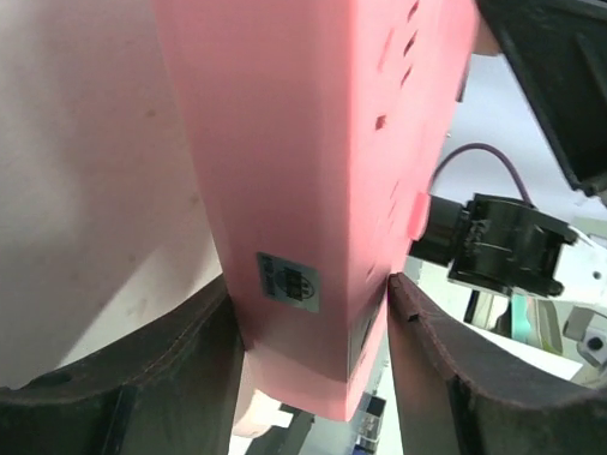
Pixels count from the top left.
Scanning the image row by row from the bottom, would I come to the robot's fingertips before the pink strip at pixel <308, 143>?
yes
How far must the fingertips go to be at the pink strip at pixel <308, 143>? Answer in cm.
8 centimetres
